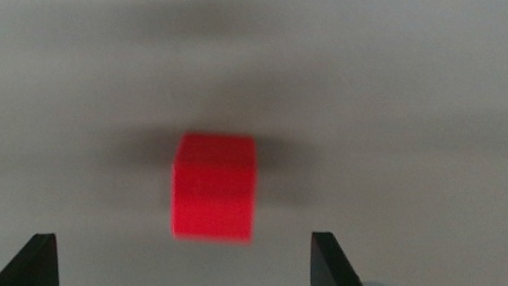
If we only count the gripper's forward direction, how far is the red block near (214,175) from the fingertips? In millimeters, please.

87 millimeters.

Right or left: which way to slide the gripper toward the red block near (214,175)?

Right.

